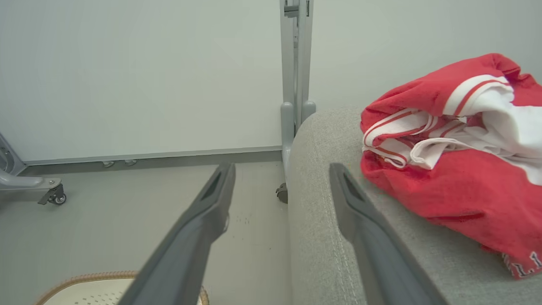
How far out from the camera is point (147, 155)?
82.2 centimetres

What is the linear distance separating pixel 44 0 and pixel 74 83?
8.36 inches

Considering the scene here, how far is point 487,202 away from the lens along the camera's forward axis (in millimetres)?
155

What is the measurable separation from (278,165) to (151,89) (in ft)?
1.536

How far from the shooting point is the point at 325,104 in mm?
732

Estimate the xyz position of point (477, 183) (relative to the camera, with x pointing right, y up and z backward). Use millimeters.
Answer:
(146, -22, -163)

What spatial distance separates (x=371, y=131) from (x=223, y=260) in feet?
1.599

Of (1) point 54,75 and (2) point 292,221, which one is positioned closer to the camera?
(2) point 292,221

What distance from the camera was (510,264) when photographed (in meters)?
0.166

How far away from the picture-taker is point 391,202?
244 millimetres

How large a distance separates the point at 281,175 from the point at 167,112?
0.416m

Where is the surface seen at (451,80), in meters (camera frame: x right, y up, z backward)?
(0.154, 0.062, -0.197)

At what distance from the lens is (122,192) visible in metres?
0.780

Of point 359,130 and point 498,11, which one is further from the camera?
point 498,11

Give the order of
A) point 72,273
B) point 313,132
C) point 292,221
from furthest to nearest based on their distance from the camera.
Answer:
point 72,273
point 313,132
point 292,221

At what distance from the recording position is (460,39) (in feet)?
2.051

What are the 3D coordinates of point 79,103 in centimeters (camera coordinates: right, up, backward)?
(-58.1, 14.7, -70.3)

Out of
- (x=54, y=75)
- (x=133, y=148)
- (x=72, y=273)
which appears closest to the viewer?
(x=72, y=273)

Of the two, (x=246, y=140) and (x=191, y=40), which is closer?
(x=191, y=40)

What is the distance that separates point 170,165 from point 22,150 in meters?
0.499

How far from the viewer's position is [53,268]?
1.886ft

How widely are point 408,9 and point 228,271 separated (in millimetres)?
781

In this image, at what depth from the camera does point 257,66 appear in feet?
2.169
